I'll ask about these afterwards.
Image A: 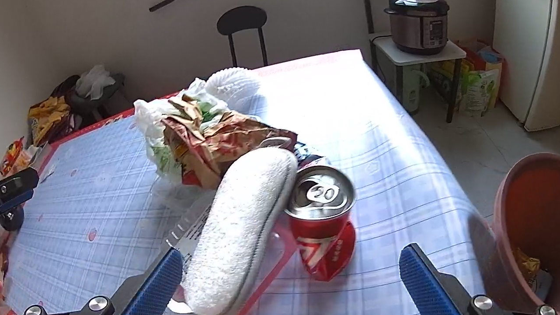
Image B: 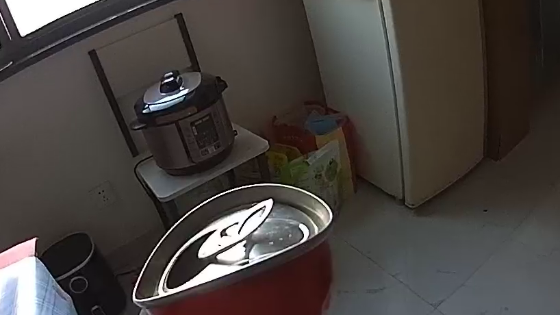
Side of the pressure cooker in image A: right.
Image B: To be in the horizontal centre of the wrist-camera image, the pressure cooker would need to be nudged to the right.
